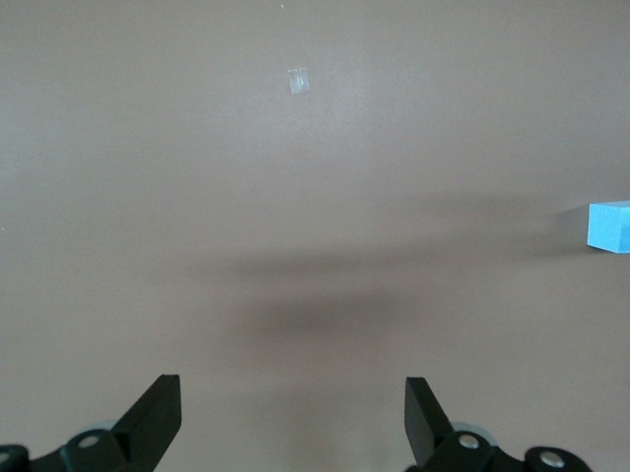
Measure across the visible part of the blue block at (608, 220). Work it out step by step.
Physical span ≈ 6.3 cm
Opposite edges: (608, 203), (608, 250)
Span in pixels = 250 - 203 = 47 px
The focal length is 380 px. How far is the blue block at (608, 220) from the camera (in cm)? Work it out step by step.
Distance = focal length · physical span / span in pixels = 380 · 6.3 / 47 = 50.9 cm
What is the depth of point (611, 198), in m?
0.528
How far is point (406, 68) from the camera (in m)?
0.500
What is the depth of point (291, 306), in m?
0.568
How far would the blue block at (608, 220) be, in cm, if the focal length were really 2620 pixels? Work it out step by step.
Distance = focal length · physical span / span in pixels = 2620 · 6.3 / 47 = 351.2 cm
